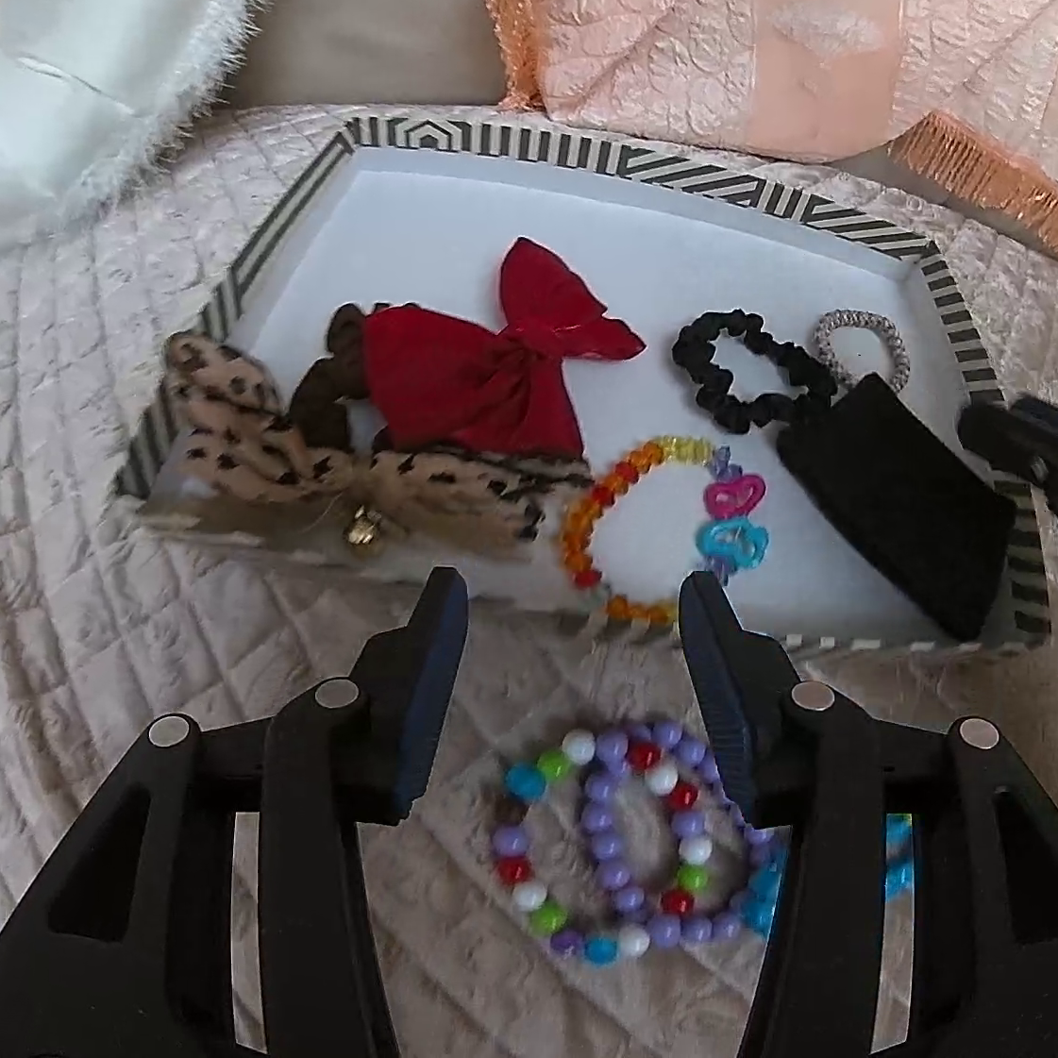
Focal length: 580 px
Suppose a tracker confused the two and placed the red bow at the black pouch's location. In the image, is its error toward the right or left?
Right.
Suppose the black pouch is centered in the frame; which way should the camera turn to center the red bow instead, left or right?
Left.
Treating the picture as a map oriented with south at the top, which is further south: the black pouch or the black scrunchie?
The black scrunchie.
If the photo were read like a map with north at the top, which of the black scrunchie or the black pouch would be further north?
The black scrunchie.
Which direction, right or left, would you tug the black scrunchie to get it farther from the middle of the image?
Right.
